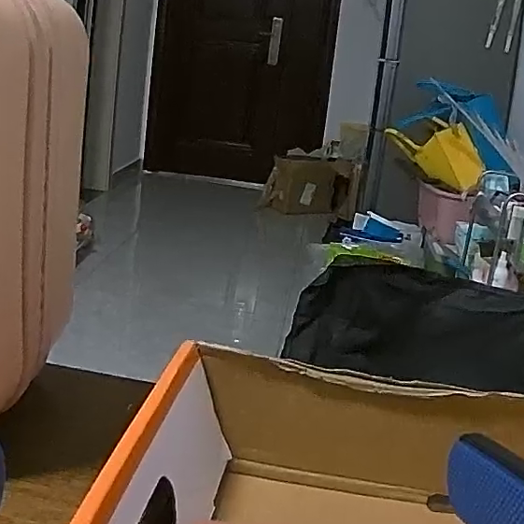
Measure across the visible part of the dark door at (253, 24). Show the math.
True size ≈ 117.2 cm
Endpoints: (157, 13), (335, 34)
Size in the image = √((335 − 157)² + (34 − 13)²) = 179 px
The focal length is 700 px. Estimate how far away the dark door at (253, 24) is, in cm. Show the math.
Depth = focal length × true size / size in the image = 700 × 117.2 / 179 = 458.3 cm
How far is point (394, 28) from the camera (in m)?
2.604
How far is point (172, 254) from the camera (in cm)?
309.9
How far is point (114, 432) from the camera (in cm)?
37.8
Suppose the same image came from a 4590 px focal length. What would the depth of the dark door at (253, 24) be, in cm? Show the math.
Depth = focal length × true size / size in the image = 4590 × 117.2 / 179 = 3005.3 cm
